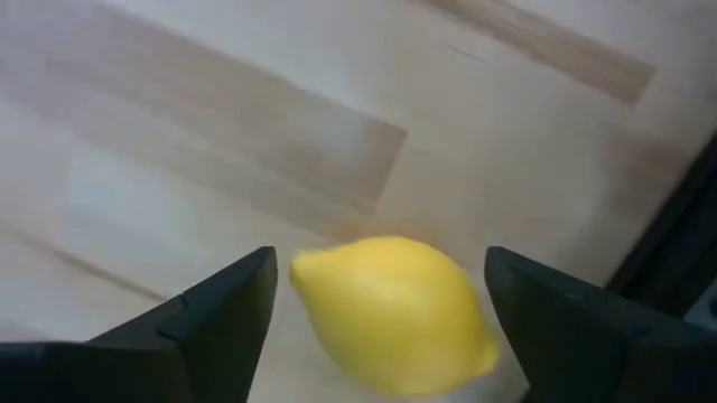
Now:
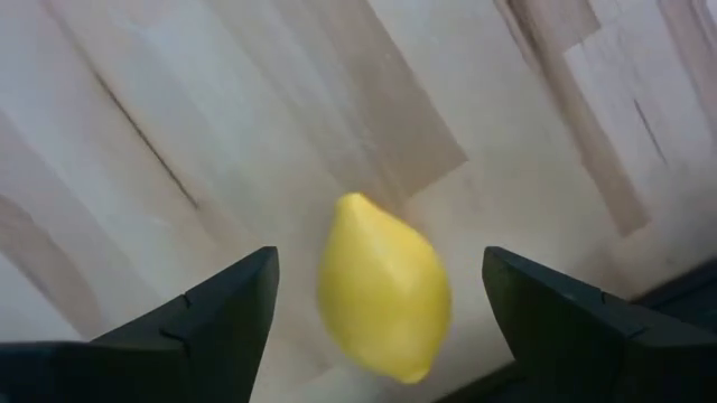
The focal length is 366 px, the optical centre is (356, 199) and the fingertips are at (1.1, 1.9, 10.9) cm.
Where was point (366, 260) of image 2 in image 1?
[362, 301]
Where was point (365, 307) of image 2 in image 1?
[376, 346]
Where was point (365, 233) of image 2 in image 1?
[344, 270]
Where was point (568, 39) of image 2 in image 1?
out of view
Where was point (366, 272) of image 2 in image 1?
[368, 315]
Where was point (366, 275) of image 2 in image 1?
[368, 318]
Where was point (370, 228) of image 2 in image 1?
[345, 264]
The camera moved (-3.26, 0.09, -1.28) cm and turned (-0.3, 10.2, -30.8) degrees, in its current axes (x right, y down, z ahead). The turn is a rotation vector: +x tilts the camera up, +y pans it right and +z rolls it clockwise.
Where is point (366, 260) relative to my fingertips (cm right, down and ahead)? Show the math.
Match in image 1: (362, 301)
Lens distortion: small
Corrected for the turn = (362, 301) rotated by (0.3, -10.2, 30.8) degrees = (245, 273)
Shift in x = 245 - 366 = -121 px
Pixels from centre = 245 - 356 = -111 px
Depth = (focal length * move right - pixels from centre * move ahead) / shift = (366 * (-3.26) - (-111) * (-1.28)) / (-121) = (-1193.16 - 142.08) / (-121) = -1335.24 / (-121) = 11.0 cm
Right of the camera = (x - centre x) * depth / focal length = (366 - 356) * 11.0 / 366 = 0.3 cm
Down from the camera = (y - centre y) * depth / focal length = (260 - 199) * 11.0 / 366 = 1.8 cm
From the fingertips = (right, down, depth) - fingertips = (0.3, 1.8, 11.0) - (1.1, 1.9, 10.9) = (-0.8, -0.1, 0.1) cm
Between the fingers? yes
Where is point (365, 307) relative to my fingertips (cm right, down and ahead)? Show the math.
Match in image 1: (376, 346)
Lens distortion: small
Corrected for the turn = (376, 346) rotated by (0.3, -10.2, 30.8) degrees = (234, 319)
Shift in x = 234 - 365 = -131 px
Pixels from centre = 234 - 356 = -122 px
Depth = (focal length * move right - pixels from centre * move ahead) / shift = (366 * (-3.26) - (-122) * (-1.28)) / (-131) = (-1193.16 - 156.16) / (-131) = -1349.32 / (-131) = 10.3 cm
Right of the camera = (x - centre x) * depth / focal length = (365 - 356) * 10.3 / 366 = 0.3 cm
Down from the camera = (y - centre y) * depth / focal length = (307 - 199) * 10.3 / 366 = 3.0 cm
From the fingertips = (right, down, depth) - fingertips = (0.3, 3.0, 10.3) - (1.1, 1.9, 10.9) = (-0.8, 1.1, -0.6) cm
Between the fingers? yes
